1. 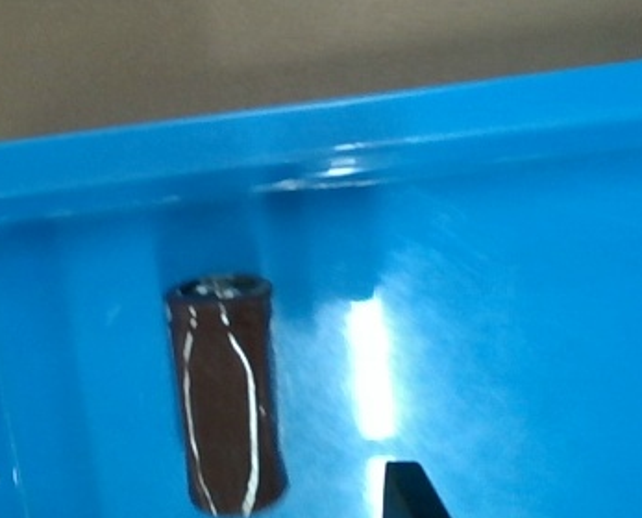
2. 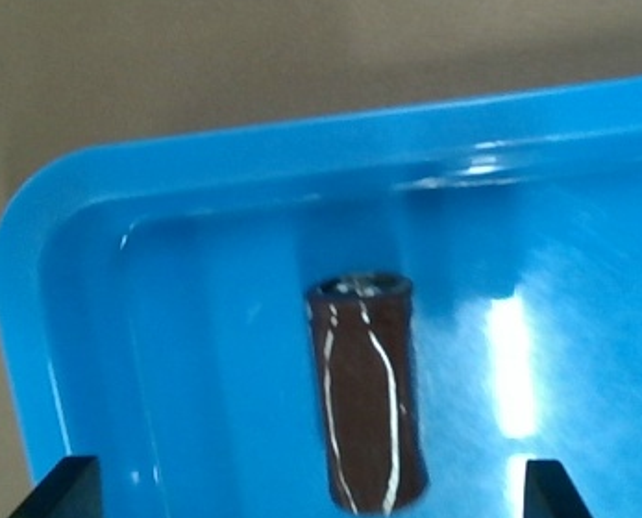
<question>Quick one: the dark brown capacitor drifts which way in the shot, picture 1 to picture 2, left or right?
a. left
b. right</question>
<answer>b.</answer>
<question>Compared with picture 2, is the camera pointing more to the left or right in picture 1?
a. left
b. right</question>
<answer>b.</answer>
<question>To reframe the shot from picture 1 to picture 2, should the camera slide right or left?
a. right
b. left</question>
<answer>b.</answer>
